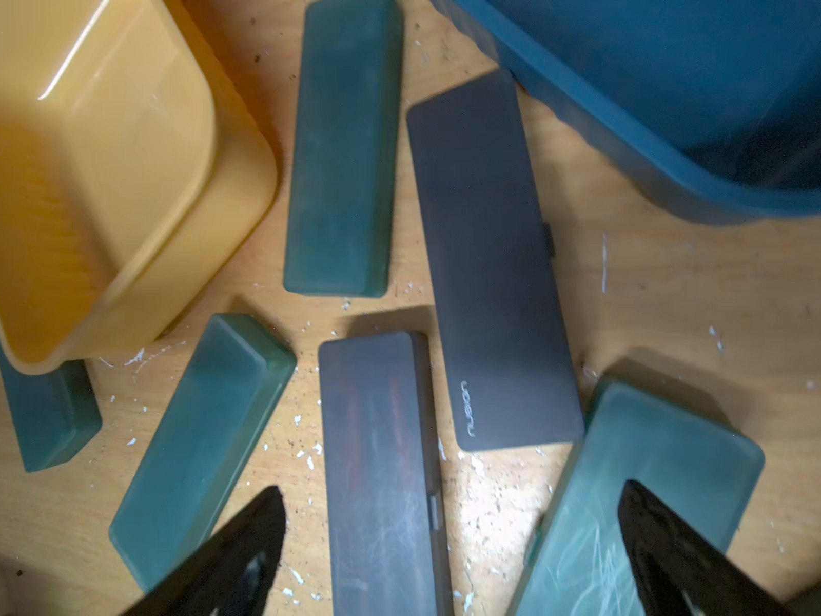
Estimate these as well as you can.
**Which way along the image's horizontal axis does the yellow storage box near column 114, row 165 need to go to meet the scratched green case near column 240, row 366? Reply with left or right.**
Right

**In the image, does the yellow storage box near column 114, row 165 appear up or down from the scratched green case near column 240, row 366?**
Up

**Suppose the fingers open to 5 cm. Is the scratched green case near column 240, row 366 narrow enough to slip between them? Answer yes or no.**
No

